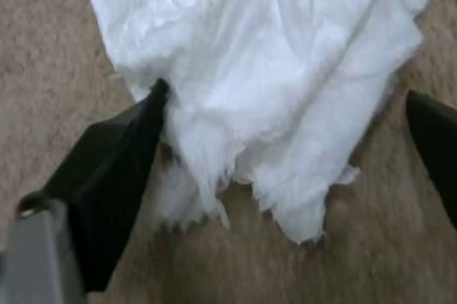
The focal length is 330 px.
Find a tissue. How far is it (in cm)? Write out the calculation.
Location: (262, 52)
Endpoints: (129, 92), (426, 3)
Size in pixels = √((426 − 129)² + (92 − 3)²) = 310 px
True size ≈ 12.1 cm
Depth = focal length × true size / size in pixels = 330 × 12.1 / 310 = 12.9 cm
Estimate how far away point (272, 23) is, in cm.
12.2
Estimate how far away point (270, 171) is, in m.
0.117
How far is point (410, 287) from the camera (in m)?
0.118
